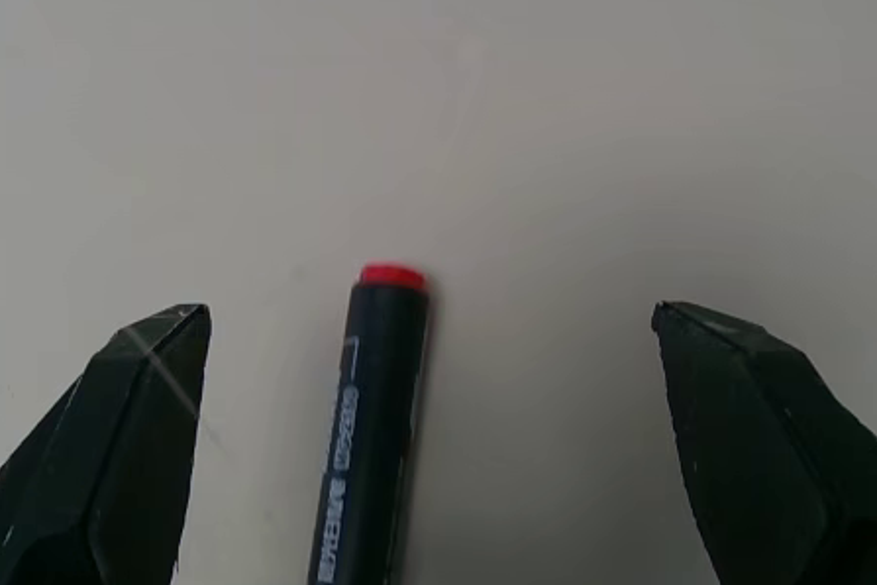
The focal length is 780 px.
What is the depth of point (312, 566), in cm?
15.6
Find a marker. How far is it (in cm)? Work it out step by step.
Location: (385, 336)
Endpoints: (330, 436), (408, 448)
Size in the image = √((408 − 330)² + (448 − 436)²) = 79 px
Real size ≈ 1.7 cm
Depth = focal length × real size / size in the image = 780 × 1.7 / 79 = 16.8 cm
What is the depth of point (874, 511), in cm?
7.3
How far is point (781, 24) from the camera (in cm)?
20.2
